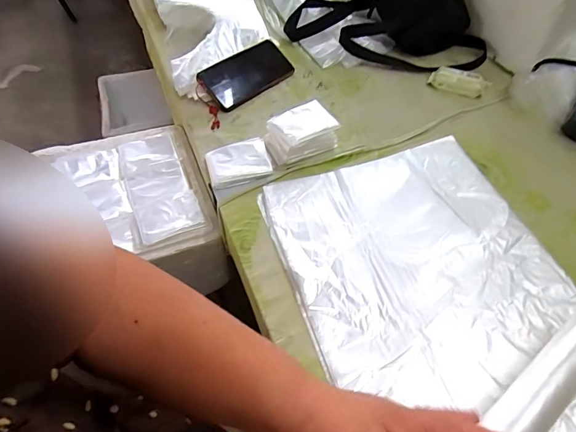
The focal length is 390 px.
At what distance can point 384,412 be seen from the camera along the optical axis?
10.60 inches

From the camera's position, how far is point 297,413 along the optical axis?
0.265m

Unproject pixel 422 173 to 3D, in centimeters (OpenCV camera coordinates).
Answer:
(19.1, -6.0, 53.7)

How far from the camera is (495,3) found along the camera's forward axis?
648 mm

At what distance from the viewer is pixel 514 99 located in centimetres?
61.8

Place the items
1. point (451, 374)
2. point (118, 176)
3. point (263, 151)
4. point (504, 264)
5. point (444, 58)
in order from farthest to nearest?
point (444, 58) → point (118, 176) → point (263, 151) → point (504, 264) → point (451, 374)

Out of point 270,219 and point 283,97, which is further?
point 283,97

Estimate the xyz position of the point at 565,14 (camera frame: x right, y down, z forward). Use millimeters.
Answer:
(429, -312, 570)

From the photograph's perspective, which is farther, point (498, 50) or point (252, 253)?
point (498, 50)

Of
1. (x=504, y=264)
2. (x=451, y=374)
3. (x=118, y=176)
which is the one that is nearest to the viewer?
(x=451, y=374)

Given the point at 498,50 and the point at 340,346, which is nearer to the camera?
the point at 340,346

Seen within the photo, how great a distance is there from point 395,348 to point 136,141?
0.512 m

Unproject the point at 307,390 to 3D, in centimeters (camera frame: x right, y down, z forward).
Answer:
(1.4, 12.4, 27.3)

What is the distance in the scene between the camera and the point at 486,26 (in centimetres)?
68.2

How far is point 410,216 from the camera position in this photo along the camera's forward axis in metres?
0.491

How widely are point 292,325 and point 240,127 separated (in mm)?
344

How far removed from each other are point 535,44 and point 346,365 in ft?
1.971

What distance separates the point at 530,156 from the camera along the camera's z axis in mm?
560

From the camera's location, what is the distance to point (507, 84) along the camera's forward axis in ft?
2.146

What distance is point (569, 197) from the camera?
1.685 feet

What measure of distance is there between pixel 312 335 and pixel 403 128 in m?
0.361

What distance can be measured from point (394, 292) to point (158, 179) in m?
0.390

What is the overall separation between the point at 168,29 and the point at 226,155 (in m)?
0.400
